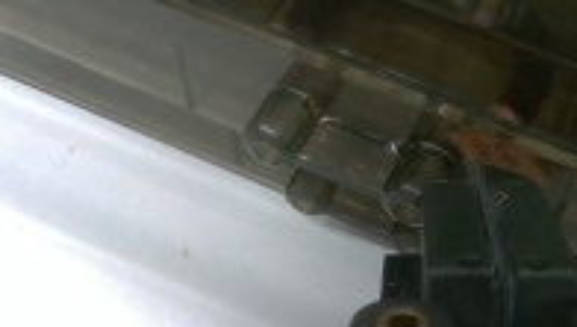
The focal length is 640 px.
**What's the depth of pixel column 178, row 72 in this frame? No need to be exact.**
4 in

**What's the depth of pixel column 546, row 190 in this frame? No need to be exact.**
4 in

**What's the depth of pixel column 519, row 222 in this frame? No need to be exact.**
3 in

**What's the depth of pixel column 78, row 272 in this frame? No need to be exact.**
6 in

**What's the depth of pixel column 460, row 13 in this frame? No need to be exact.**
3 in

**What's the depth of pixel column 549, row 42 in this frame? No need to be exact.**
4 in

